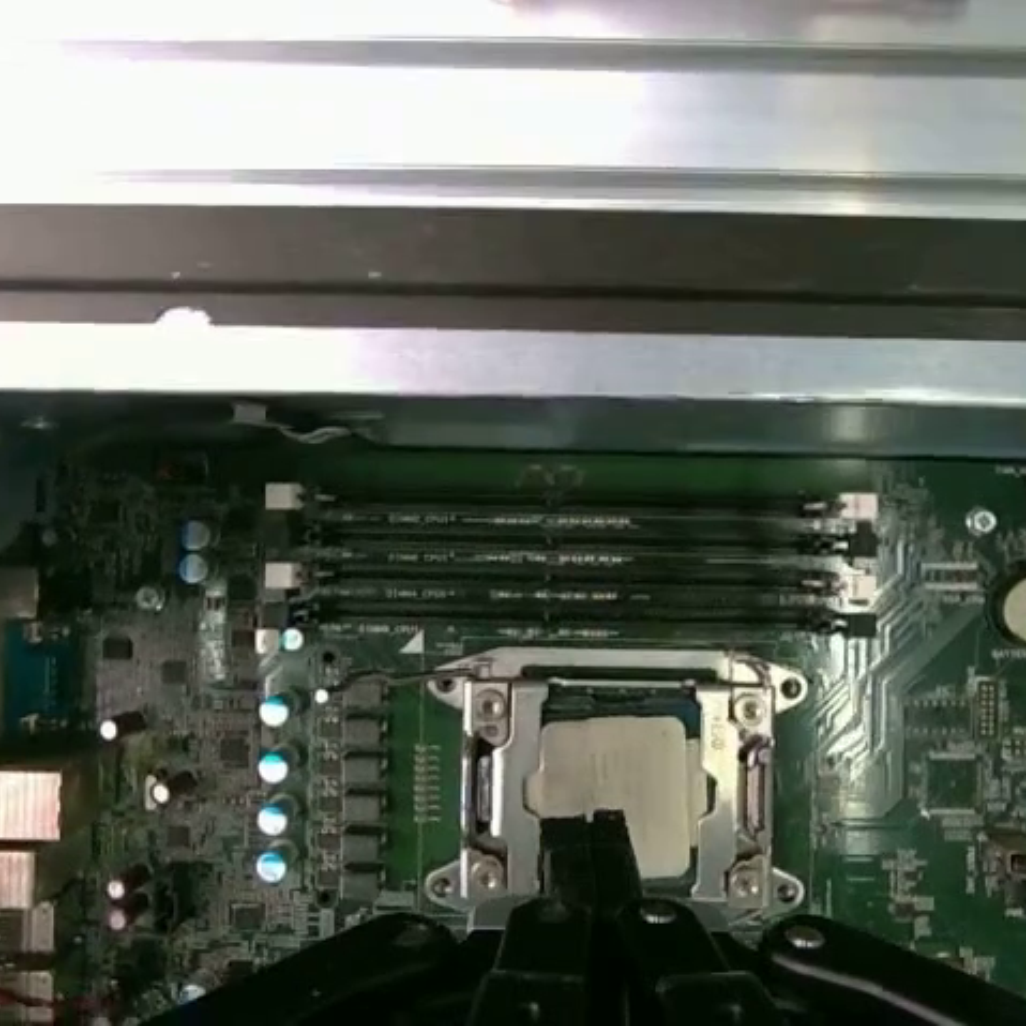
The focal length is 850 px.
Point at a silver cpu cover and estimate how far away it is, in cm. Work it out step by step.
Position in the image: (695, 791)
Endpoints: (464, 780), (770, 786)
Apparent span = sqrt((770 - 464)^2 + (786 - 780)^2) = 306 px
True span ≈ 8.1 cm
Depth = focal length * true span / apparent span = 850 * 8.1 / 306 = 22.5 cm
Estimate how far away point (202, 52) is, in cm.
25.8
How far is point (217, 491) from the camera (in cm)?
23.3
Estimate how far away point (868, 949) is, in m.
0.103
